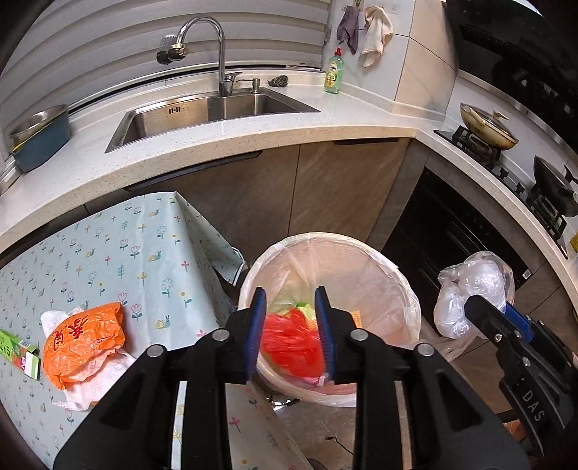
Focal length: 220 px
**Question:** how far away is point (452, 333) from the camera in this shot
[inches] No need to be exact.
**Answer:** 4

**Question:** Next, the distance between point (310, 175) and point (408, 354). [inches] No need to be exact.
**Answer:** 22

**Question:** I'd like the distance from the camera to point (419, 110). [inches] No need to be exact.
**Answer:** 31

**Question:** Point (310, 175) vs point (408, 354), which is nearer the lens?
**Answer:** point (408, 354)

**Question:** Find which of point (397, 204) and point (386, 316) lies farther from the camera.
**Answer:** point (397, 204)

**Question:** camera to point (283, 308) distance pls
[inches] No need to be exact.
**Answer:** 18

